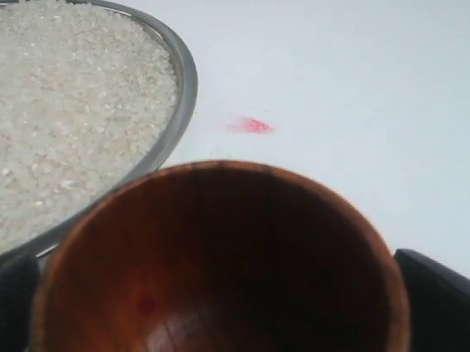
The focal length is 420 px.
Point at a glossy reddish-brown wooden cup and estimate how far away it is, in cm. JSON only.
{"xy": [218, 283], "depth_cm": 12.4}
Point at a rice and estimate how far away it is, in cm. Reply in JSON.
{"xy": [56, 92], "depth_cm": 20.2}
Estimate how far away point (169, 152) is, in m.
0.173
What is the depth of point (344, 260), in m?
0.092
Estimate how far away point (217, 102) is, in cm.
25.1
